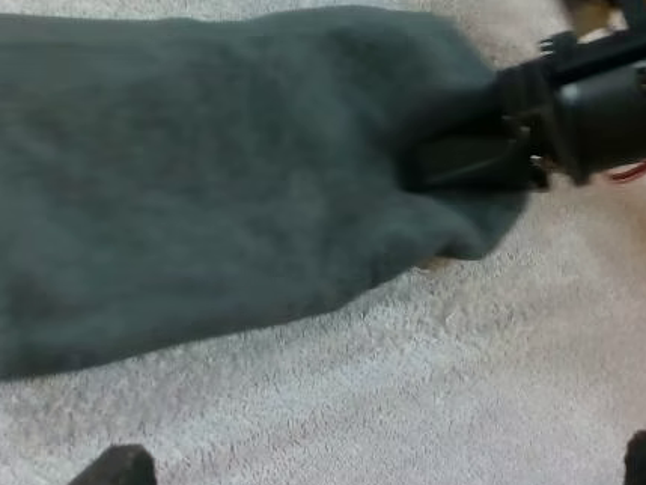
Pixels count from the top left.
the surface at 79,173 to the surface at 509,235 straight line	0.243 m
estimated depth of the surface at 79,173	0.376 m
line length the surface at 571,145 to the surface at 201,100	0.168 m
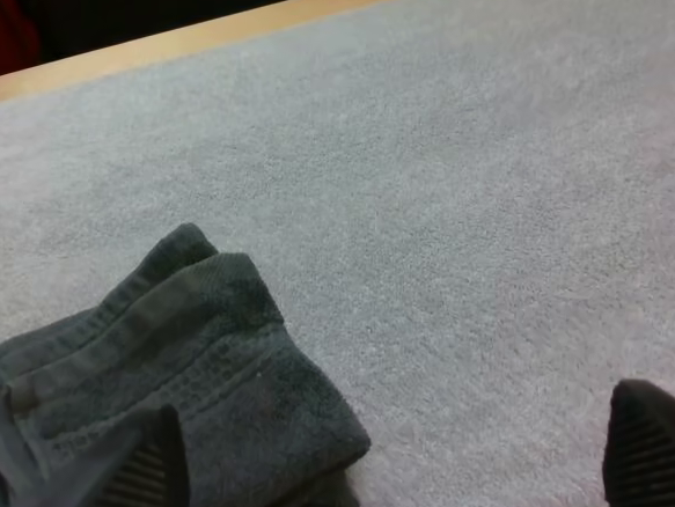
the surface at 660,240 to the towel at 198,370 straight line	0.273 m
estimated depth of the towel at 198,370	0.323 m
line length the surface at 604,352 to the surface at 4,67	1.080 m
